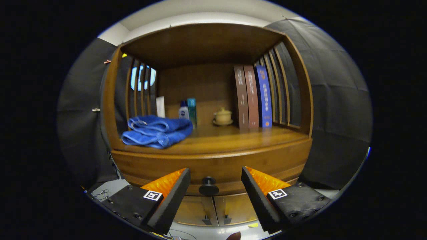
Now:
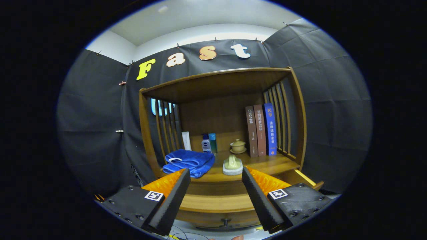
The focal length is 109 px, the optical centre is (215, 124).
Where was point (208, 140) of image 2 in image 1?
[186, 108]
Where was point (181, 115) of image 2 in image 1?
[159, 82]
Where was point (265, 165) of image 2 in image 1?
[257, 135]
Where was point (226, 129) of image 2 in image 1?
[208, 98]
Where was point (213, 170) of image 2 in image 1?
[189, 140]
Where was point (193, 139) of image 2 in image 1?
[170, 108]
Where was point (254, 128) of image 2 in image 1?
[243, 91]
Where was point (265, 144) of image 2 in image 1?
[257, 111]
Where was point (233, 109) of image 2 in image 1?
[218, 77]
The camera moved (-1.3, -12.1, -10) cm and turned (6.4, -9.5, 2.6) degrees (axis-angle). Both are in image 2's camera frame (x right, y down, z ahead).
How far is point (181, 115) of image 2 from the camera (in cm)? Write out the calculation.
Match in image 1: (159, 82)
Lens distortion: too large to triangulate
Depth by eye ≈ 66.3 cm
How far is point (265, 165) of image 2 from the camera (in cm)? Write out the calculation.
Match in image 1: (257, 135)
Lens distortion: too large to triangulate
Depth by eye ≈ 35.9 cm
